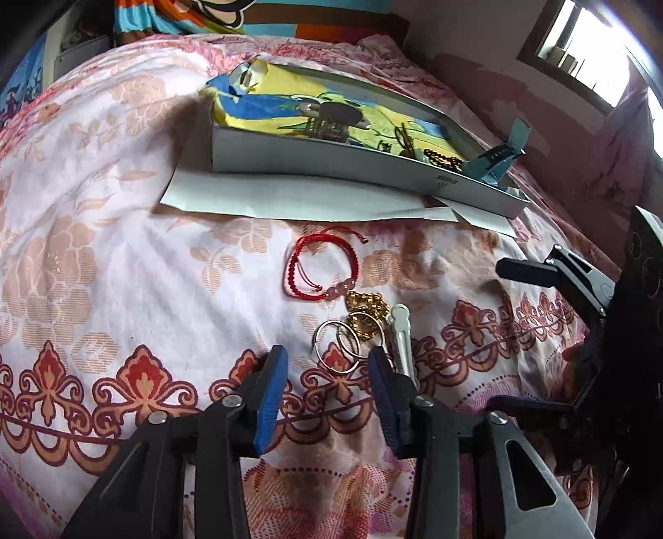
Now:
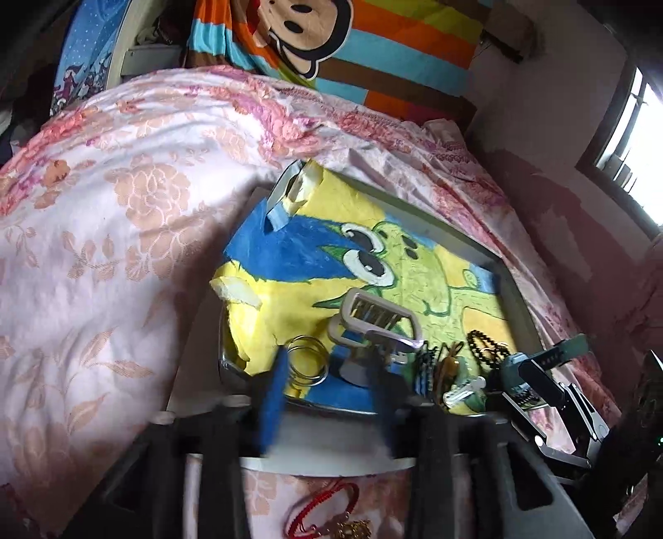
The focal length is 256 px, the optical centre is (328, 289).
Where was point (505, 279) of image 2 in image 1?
[452, 128]
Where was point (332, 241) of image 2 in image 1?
[284, 102]
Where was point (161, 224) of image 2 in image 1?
[149, 102]
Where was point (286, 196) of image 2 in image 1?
[241, 83]
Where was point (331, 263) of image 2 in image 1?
[287, 111]
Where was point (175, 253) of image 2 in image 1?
[164, 112]
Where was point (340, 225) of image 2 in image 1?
[289, 95]
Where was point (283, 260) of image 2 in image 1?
[247, 111]
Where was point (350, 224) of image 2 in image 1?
[298, 95]
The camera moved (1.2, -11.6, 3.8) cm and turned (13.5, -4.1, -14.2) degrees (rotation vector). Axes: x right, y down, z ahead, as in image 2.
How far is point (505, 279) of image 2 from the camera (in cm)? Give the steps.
In image 1: (452, 128)
Lens distortion: too large to triangulate
Depth by eye ≈ 33.0 cm
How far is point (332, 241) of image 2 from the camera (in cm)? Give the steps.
In image 1: (284, 102)
Lens distortion: too large to triangulate
Depth by eye ≈ 24.9 cm
